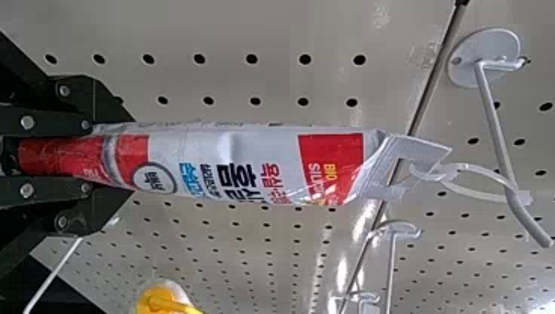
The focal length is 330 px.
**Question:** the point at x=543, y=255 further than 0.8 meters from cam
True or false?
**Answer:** false

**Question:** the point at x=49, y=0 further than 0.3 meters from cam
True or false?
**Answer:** false

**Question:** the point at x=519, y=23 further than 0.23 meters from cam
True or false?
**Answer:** false

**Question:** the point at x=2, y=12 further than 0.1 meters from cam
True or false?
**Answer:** true

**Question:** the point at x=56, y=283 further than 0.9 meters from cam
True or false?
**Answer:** false

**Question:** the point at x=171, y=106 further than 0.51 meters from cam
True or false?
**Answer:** false

